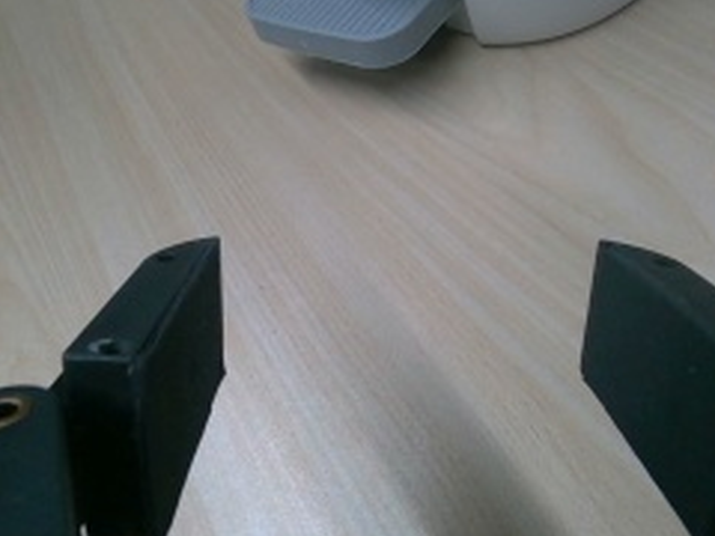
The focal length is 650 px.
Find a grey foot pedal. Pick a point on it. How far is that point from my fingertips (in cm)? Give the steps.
Where the fingertips would meet: pixel (392, 272), depth: about 11.2 cm
Grey foot pedal: pixel (353, 13), depth: about 19.3 cm
Ahead = object depth - fingertip depth = 19.3 - 11.2 = 8.1 cm
Right of the fingertips: about -0.5 cm
Down from the fingertips: about -7.3 cm
Total distance = sqrt(ahead^2 + right^2 + down^2) = sqrt(8.1^2 + (-0.5)^2 + (-7.3)^2) = 10.9 cm
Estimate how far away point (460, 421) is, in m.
0.145
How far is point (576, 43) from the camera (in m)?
0.197
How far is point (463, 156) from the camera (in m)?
0.187
